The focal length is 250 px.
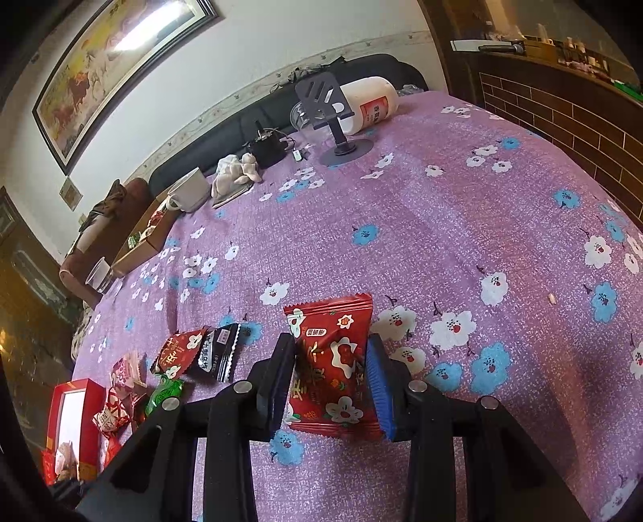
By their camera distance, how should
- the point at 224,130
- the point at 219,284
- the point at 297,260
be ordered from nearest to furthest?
the point at 297,260
the point at 219,284
the point at 224,130

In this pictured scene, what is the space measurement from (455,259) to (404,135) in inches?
9.12

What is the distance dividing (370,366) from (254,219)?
0.247 m

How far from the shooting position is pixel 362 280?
0.558 ft

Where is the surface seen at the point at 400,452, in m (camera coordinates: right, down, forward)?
(0.035, 0.085, 0.093)

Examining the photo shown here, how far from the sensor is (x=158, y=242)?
0.393 m

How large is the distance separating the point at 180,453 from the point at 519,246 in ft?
0.640

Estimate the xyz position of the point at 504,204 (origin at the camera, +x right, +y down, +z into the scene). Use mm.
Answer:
(134, -55, 147)

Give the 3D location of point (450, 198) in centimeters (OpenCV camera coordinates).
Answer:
(10.0, -6.4, 17.8)

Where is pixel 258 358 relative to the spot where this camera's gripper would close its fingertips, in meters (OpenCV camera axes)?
(-0.049, 0.021, 0.032)

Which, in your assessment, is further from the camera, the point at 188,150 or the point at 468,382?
the point at 188,150

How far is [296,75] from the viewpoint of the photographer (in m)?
1.083

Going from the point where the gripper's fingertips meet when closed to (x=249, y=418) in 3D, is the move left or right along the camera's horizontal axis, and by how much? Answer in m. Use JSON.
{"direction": "left", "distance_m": 0.025}

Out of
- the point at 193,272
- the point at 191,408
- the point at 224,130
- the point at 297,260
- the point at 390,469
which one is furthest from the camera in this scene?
the point at 224,130

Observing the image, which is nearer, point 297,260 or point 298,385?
point 298,385

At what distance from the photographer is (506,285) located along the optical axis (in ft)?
0.382

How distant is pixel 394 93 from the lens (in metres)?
0.320

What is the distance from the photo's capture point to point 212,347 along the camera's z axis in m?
0.163

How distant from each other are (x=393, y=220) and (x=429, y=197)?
0.039 metres

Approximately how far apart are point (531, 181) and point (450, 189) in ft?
0.252

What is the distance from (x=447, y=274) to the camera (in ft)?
0.474

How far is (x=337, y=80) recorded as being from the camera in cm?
102.4

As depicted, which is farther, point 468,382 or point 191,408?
point 468,382

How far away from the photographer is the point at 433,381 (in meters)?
0.110

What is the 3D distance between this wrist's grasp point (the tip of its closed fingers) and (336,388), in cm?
3.1

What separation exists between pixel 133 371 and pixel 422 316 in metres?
0.280

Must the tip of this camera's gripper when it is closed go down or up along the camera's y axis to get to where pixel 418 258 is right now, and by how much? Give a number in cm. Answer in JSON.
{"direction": "up", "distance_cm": 4.9}
